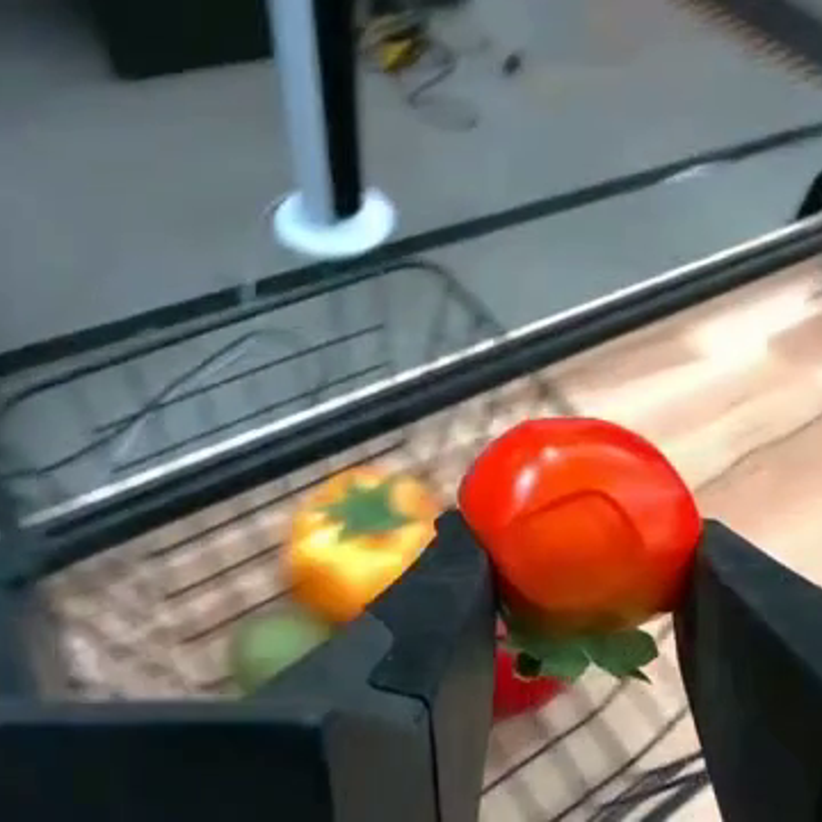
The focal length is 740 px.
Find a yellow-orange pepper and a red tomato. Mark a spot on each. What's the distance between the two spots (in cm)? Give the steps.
Yellow-orange pepper: at (361, 528), depth ≈ 35.3 cm
Red tomato: at (581, 512), depth ≈ 9.1 cm
Gap across the image ≈ 9.2 cm
Depth gap = 35.3 − 9.1 = 26.2 cm
Distance = √(gap across the image² + depth gap²) = √(9.2² + 26.2²) = 27.8 cm
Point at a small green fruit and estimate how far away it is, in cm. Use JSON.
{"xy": [275, 638], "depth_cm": 33.6}
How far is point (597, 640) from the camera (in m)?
0.10
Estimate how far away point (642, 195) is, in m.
2.14
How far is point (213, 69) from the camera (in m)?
2.38
